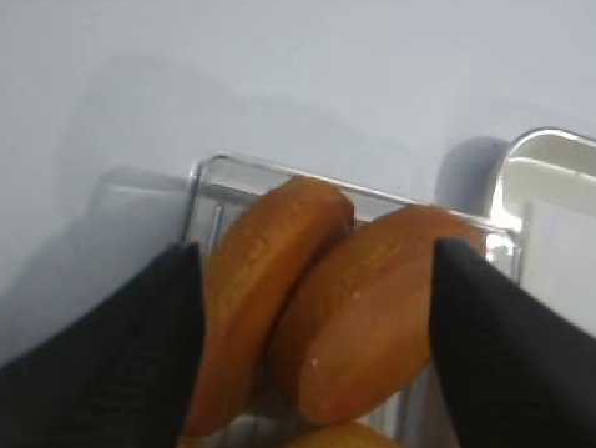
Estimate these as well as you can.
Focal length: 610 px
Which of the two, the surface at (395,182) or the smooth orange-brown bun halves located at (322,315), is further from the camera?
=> the surface at (395,182)
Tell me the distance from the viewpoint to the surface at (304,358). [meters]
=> 0.203 meters
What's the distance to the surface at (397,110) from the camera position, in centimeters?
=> 29.2 centimeters
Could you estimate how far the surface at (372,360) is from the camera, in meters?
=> 0.230 meters
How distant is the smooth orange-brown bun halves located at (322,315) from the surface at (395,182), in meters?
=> 0.110 meters
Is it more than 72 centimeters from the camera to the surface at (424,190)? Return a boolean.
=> false
